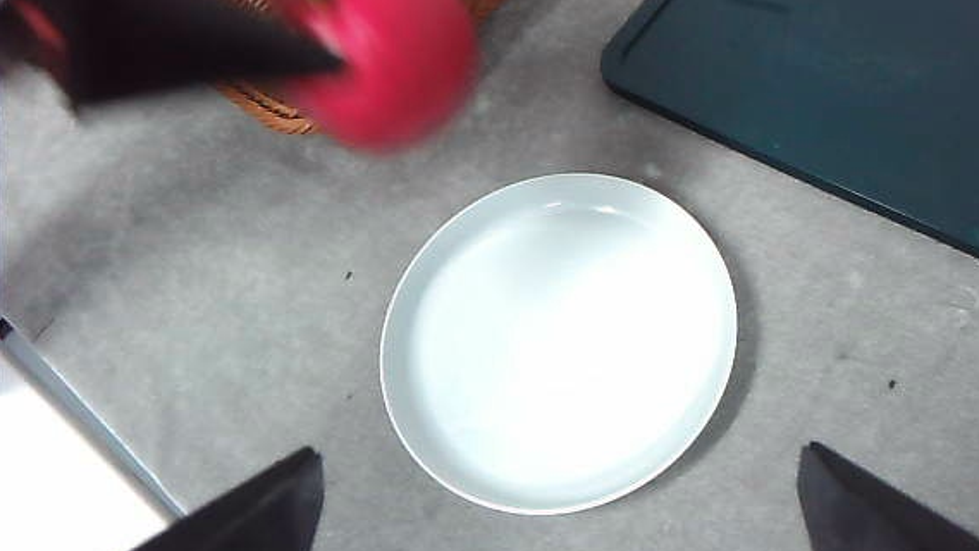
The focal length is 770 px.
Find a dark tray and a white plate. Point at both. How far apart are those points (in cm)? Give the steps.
Dark tray: at (916, 83), depth ~ 42.2 cm
White plate: at (560, 329), depth ~ 40.8 cm
Gap across the image ~ 23.4 cm
Depth gap = 42.2 - 40.8 = 1.4 cm
Straight-line distance = sqrt(gap across the image**2 + depth gap**2) = sqrt(23.4**2 + 1.4**2) = 23.4 cm
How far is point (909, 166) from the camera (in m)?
0.40
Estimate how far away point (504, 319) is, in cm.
41.9
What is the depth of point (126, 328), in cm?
48.8
